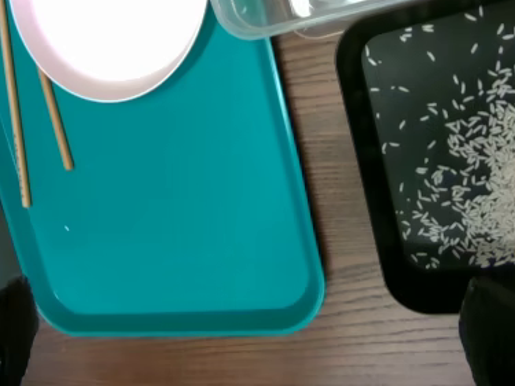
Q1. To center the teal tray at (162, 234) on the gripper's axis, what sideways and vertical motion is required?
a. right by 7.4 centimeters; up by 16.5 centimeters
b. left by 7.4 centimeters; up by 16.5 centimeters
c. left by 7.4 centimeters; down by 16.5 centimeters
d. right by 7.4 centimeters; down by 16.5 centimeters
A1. c

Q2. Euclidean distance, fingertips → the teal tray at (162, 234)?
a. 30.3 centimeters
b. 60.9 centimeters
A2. a

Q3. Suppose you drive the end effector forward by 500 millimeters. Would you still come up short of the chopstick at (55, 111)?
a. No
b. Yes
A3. a

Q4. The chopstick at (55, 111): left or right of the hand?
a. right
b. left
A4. b

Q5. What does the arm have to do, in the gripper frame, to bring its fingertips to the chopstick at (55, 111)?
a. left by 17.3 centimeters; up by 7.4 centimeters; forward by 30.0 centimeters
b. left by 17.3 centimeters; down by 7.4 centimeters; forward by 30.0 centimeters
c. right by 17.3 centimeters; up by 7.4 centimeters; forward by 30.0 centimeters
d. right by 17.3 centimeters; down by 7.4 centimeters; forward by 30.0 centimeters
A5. b

